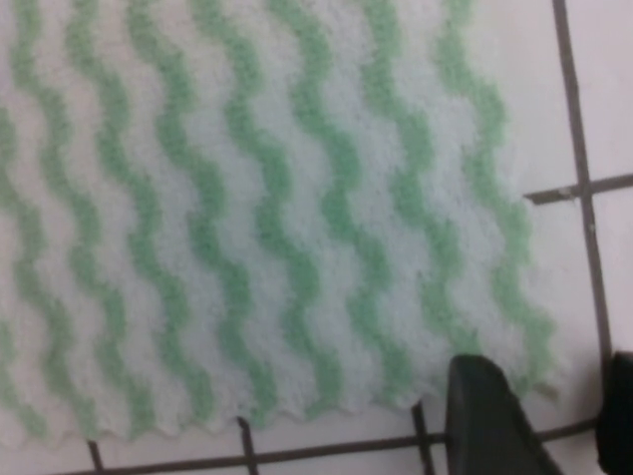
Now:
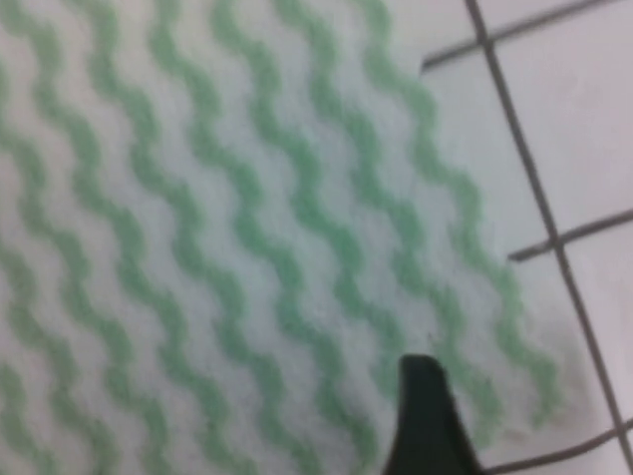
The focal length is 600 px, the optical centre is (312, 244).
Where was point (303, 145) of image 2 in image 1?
[316, 30]
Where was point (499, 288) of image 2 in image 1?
[509, 233]
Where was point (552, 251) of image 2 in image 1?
[577, 201]
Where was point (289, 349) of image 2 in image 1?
[264, 260]
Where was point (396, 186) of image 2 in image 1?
[412, 94]
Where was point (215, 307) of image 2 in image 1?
[193, 200]
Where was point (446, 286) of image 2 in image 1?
[447, 220]
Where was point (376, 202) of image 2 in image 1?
[386, 109]
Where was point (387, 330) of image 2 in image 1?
[373, 259]
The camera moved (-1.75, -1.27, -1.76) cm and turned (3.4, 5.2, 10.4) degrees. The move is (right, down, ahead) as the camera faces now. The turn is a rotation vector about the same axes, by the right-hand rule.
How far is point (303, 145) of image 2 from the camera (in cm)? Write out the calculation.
Same point in image 1: (316, 30)
Lens distortion: small
With the camera's turn undone = (316, 30) rotated by (-3.4, -5.2, -10.4) degrees = (227, 76)
Shift in x = 227 − 303 = -76 px
Pixels from centre = 227 − 312 = -85 px
Depth = (focal length × move right − pixels from centre × move ahead) ÷ shift = (600 × (-1.75) − (-85) × (-1.76)) ÷ (-76) = (-1050 − 149.6) ÷ (-76) = -1199.6 ÷ (-76) = 15.8 cm
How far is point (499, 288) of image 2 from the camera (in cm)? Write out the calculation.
Same point in image 1: (509, 233)
Lens distortion: small
With the camera's turn undone = (509, 233) rotated by (-3.4, -5.2, -10.4) degrees = (449, 239)
Shift in x = 449 − 499 = -50 px
Pixels from centre = 449 − 312 = 137 px
Depth = (focal length × move right − pixels from centre × move ahead) ÷ shift = (600 × (-1.75) − 137 × (-1.76)) ÷ (-50) = (-1050 − (-241.12)) ÷ (-50) = -808.88 ÷ (-50) = 16.2 cm
